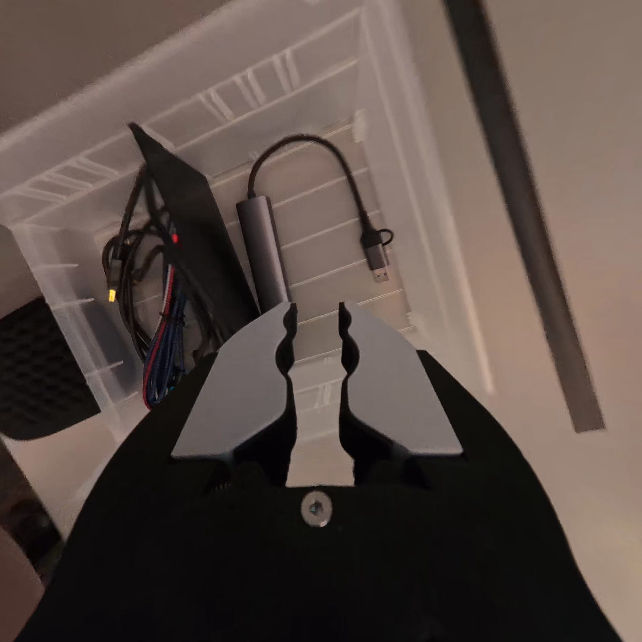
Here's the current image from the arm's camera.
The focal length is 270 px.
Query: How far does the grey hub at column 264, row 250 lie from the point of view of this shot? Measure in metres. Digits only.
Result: 0.23
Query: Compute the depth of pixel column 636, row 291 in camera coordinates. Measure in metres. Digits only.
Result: 0.22
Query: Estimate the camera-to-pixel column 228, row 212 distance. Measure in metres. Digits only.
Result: 0.24
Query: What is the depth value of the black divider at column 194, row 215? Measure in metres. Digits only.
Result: 0.19
